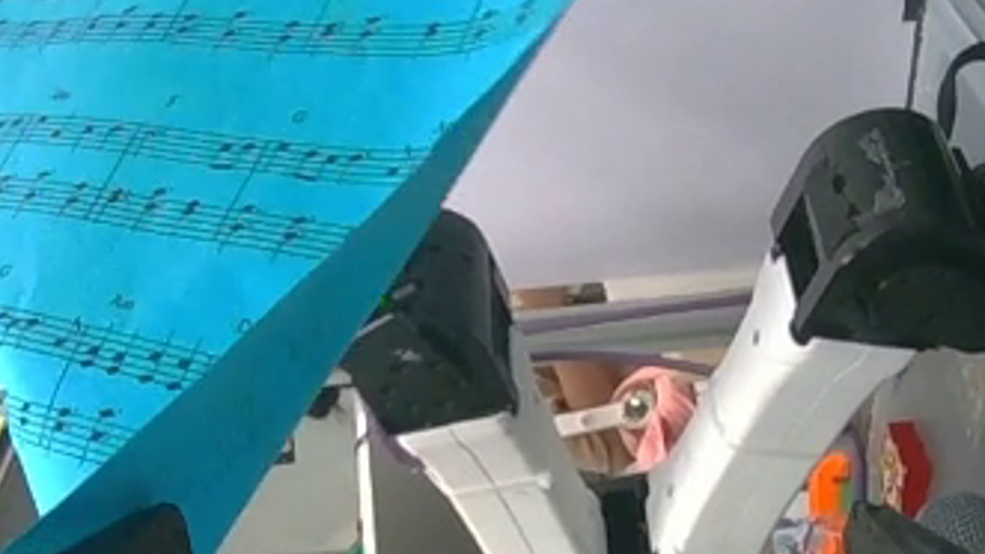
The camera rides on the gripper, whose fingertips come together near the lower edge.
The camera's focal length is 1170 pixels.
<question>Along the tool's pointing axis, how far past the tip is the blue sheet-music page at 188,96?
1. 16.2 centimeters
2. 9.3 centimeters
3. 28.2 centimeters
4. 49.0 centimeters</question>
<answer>2</answer>
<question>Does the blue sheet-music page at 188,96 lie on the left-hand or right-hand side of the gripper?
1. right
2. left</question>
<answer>2</answer>
